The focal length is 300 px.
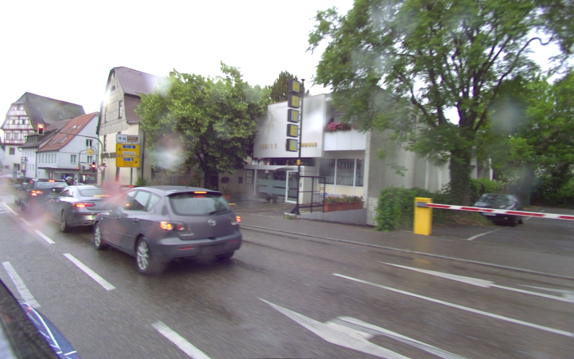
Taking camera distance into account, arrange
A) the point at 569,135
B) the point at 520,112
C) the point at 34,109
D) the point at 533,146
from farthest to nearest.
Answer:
1. the point at 34,109
2. the point at 569,135
3. the point at 533,146
4. the point at 520,112

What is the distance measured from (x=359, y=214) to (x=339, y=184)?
13.1 ft

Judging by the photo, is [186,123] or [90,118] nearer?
[186,123]

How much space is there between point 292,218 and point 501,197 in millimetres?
7226

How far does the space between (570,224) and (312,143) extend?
13896 mm

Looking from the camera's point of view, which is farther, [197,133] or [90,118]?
[90,118]

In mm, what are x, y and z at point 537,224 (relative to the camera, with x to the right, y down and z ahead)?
(5977, 1046, 6992)

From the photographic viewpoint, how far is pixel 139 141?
82.6 ft

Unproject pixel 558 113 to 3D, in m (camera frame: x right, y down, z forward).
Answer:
(24.03, -5.49, 25.98)

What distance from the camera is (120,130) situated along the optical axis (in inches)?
1143

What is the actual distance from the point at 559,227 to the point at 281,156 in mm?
16426

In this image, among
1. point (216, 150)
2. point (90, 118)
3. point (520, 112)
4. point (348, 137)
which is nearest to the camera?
point (520, 112)

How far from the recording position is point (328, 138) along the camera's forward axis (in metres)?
18.9

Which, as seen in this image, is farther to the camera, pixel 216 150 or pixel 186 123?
pixel 216 150

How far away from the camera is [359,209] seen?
16.1 m

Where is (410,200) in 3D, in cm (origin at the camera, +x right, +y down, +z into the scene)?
(438, 73, 1022)

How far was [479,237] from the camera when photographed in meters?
7.94

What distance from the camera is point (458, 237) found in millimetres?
8168

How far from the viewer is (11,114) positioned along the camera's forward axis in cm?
7005

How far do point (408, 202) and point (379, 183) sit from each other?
7.44m

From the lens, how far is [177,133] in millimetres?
21126

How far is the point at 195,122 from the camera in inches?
774

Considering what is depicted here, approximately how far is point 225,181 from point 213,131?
13144 mm
